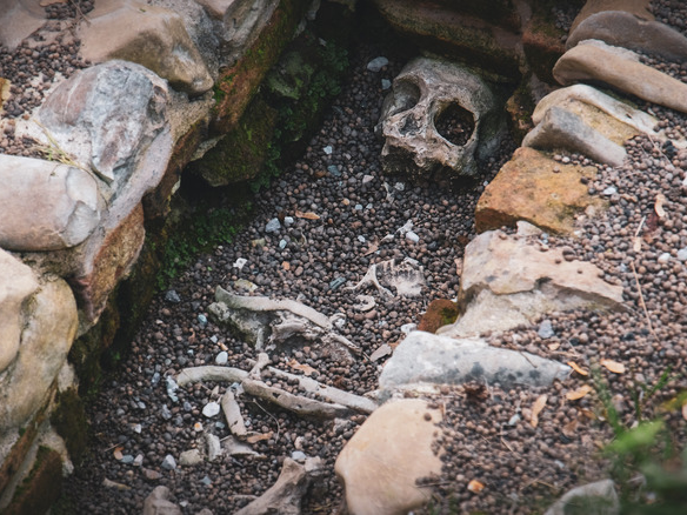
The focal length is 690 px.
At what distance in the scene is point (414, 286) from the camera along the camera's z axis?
13.2 feet

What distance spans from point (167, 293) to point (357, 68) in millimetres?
2044

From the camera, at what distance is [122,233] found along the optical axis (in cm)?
335

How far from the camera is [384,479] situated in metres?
2.56

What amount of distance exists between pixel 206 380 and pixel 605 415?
2.05m

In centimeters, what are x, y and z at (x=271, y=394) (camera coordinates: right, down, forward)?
(-37, 69, 348)

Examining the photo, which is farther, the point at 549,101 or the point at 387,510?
the point at 549,101

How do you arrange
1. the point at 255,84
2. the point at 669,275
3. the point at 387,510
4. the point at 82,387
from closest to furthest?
the point at 387,510
the point at 669,275
the point at 82,387
the point at 255,84

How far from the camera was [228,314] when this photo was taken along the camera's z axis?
3.88 m

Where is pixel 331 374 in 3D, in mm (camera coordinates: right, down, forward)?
(-66, 624, 3668)

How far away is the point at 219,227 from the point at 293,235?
0.46 meters

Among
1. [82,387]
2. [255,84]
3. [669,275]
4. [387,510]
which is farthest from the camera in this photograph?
[255,84]

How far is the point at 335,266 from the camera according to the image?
13.7ft

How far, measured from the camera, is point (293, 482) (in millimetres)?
3065

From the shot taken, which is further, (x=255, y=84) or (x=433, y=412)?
(x=255, y=84)

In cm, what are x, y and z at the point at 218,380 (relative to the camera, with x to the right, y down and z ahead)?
(-67, 66, 370)

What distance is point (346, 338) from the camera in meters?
3.78

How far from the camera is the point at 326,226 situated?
4355 millimetres

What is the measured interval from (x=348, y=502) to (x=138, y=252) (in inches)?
69.0

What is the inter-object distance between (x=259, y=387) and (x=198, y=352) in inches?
21.0

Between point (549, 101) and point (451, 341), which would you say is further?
point (549, 101)

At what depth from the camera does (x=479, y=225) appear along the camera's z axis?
3429 mm

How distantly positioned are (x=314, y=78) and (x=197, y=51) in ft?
3.69
